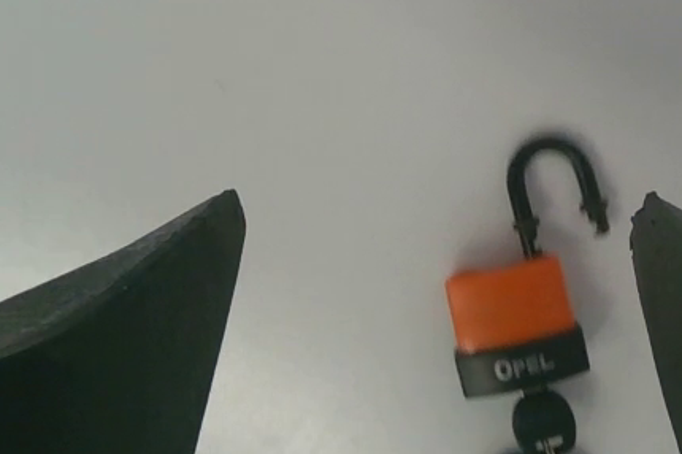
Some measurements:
What's the straight-line gap from fingertip to the orange-and-black lock (centimetres)?
10.4 centimeters.
